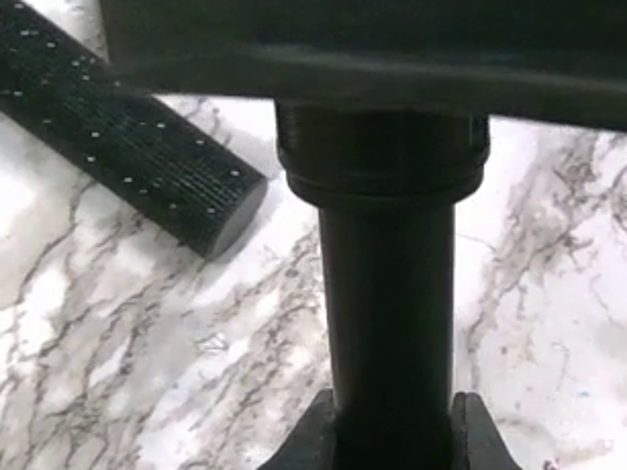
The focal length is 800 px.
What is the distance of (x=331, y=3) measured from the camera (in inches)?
2.22

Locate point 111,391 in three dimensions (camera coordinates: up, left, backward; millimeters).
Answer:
(-57, 72, -299)

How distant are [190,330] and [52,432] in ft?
0.195

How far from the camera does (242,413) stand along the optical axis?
0.300 meters

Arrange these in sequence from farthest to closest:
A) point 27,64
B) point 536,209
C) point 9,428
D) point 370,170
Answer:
point 536,209
point 27,64
point 9,428
point 370,170

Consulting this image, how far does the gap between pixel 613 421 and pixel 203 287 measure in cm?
17.6

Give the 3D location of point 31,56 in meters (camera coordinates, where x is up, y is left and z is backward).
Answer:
(0.063, 0.100, -0.313)

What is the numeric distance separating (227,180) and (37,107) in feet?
0.229

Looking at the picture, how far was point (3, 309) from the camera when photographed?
1.009 ft

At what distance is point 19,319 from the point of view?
1.006 ft

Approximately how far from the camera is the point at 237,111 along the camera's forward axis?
1.167 feet

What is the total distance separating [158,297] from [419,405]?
0.230 m

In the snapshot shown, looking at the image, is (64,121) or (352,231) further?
(64,121)

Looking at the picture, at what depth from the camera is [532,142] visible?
0.367 metres

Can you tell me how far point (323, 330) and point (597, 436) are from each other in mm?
121

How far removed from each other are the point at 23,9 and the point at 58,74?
31 millimetres

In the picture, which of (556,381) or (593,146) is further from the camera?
(593,146)

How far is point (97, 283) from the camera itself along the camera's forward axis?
31.5 centimetres

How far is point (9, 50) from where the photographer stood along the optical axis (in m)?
0.313

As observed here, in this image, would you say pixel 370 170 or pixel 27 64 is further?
pixel 27 64

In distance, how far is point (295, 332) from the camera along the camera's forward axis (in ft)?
1.036

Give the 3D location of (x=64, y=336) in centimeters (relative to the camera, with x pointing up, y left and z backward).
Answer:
(-3.7, 8.9, -30.6)

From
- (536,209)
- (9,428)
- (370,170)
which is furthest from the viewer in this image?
(536,209)
